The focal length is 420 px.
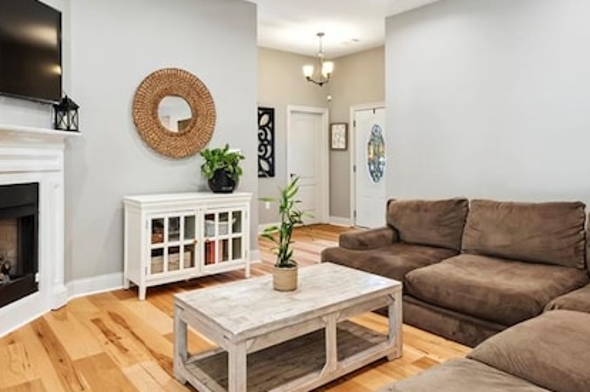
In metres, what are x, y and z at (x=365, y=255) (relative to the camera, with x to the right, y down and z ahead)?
(0.54, 0.45, 3.30)

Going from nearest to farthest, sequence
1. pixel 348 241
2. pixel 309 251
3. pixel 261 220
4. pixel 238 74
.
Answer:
pixel 348 241
pixel 238 74
pixel 309 251
pixel 261 220

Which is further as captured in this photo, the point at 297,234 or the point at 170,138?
the point at 297,234

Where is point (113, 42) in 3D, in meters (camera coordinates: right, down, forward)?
(-1.59, -1.35, 3.59)

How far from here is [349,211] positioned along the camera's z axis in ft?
23.4

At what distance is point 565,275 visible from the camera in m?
2.69

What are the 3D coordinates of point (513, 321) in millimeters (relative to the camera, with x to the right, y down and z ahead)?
(1240, 704, 2470)

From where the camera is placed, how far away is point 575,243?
9.35 feet

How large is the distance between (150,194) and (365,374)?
2.50 m

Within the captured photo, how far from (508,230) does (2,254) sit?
11.9 feet

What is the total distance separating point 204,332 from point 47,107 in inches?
90.9

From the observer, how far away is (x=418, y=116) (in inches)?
182

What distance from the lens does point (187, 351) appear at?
2.40m

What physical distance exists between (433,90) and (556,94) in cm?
118

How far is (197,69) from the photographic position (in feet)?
13.6

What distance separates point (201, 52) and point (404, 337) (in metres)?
3.17

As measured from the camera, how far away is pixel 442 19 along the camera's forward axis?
4330 mm

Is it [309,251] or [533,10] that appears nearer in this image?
[533,10]

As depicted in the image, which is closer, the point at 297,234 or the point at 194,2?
the point at 194,2

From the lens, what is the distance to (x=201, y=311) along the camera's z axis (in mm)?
2049

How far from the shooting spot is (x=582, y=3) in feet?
11.1

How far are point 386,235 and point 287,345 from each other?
159 cm

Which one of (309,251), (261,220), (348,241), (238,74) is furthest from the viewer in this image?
(261,220)
